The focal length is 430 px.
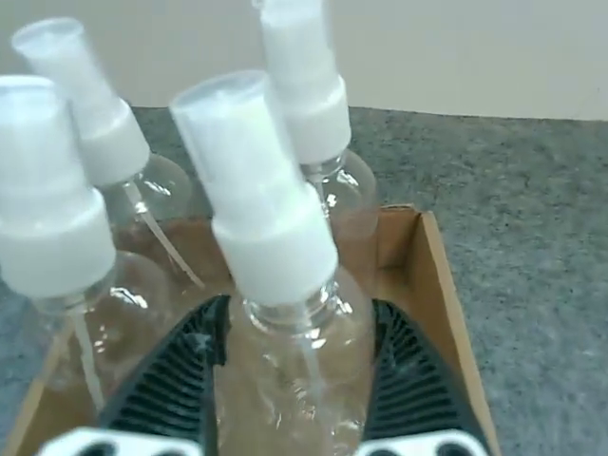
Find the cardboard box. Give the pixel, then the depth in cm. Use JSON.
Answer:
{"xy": [398, 242], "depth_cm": 20.7}

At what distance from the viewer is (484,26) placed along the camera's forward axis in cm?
26.4

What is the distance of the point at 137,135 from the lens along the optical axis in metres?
0.129

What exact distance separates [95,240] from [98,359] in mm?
39

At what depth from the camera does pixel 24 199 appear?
0.083 m

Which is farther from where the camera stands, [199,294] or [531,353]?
[199,294]

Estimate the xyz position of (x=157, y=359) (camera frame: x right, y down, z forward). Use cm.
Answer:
(-3.4, 2.8, 9.3)

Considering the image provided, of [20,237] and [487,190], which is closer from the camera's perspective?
[20,237]

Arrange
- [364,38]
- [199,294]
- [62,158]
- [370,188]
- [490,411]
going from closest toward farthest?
1. [62,158]
2. [370,188]
3. [490,411]
4. [199,294]
5. [364,38]

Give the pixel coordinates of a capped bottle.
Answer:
(286, 365)

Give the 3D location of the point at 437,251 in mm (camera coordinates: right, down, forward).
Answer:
(51, 9, 179)

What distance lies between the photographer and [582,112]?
0.959 ft

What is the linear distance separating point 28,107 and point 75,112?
36 mm

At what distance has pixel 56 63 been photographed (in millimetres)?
104

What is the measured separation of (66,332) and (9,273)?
0.024 metres

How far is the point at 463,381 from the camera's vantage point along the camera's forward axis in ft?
0.467

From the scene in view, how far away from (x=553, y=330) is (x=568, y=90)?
0.174m

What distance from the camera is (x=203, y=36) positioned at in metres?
0.302

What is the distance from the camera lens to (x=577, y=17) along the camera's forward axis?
25.1 cm
